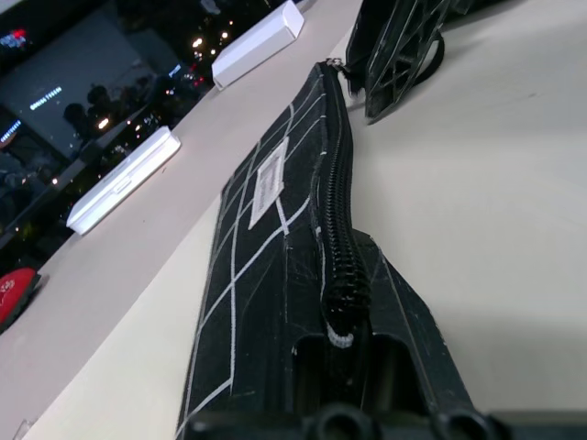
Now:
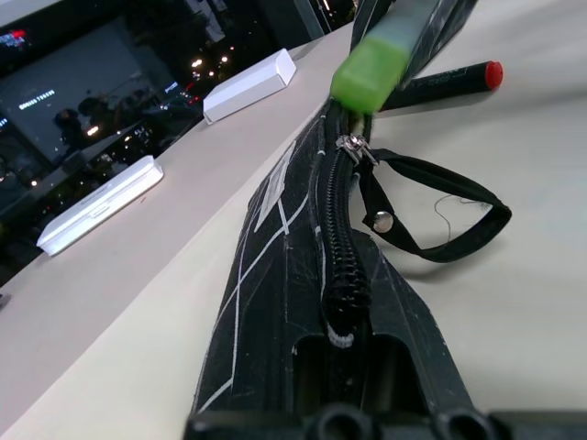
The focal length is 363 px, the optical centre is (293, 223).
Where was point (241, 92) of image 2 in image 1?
[249, 51]
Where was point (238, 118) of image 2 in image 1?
[250, 78]
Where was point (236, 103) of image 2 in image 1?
[245, 64]
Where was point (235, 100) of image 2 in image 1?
[244, 61]
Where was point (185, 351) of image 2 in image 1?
hidden
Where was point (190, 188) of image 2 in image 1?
[210, 148]
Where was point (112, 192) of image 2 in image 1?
[132, 166]
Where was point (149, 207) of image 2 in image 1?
[172, 174]
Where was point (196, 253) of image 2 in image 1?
hidden
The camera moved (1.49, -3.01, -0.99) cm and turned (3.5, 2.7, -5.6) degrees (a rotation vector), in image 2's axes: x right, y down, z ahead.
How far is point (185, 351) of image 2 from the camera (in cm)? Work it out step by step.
Same point in image 1: hidden, so can't triangulate
Depth by eye ≈ 20.1 cm
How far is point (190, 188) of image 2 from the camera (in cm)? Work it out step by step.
Same point in image 1: (210, 148)
Lens distortion: small
Corrected for the turn = (210, 148) rotated by (-3.5, -2.7, 5.6) degrees = (200, 162)
Disparity in y = 162 - 188 = -26 px
Pixels from centre = 162 - 223 = -61 px
Depth = (focal length × move down - pixels from centre × move ahead) / disparity = (363 × (-3.01) - (-61) × (-0.99)) / (-26) = (-1092.63 - 60.39) / (-26) = -1153.02 / (-26) = 44.3 cm
